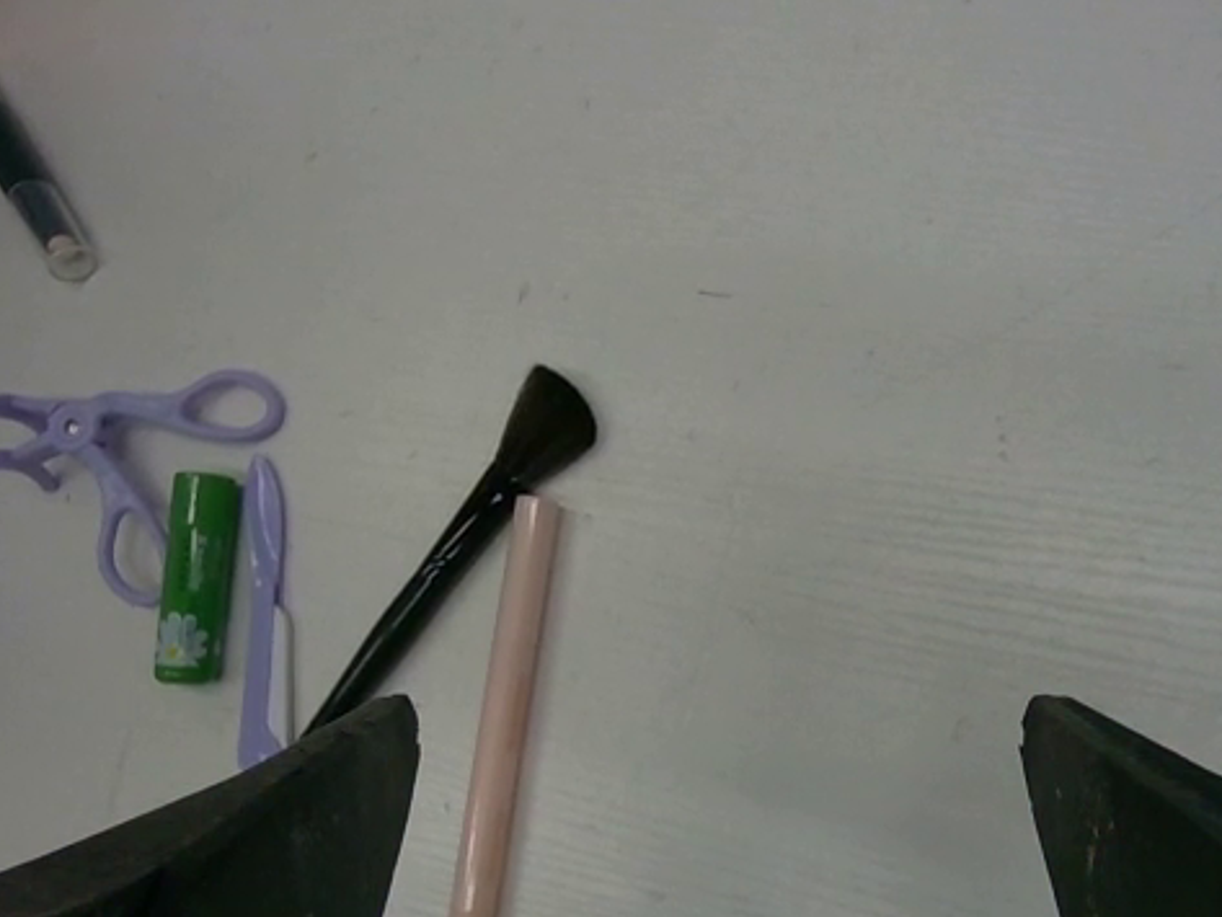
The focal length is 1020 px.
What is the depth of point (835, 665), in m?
0.28
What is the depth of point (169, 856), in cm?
8.8
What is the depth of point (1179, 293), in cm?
27.0
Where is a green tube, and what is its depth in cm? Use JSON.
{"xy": [205, 510], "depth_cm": 32.2}
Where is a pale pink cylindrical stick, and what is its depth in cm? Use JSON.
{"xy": [474, 905], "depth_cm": 28.6}
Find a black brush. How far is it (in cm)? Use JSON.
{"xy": [548, 432], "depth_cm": 30.1}
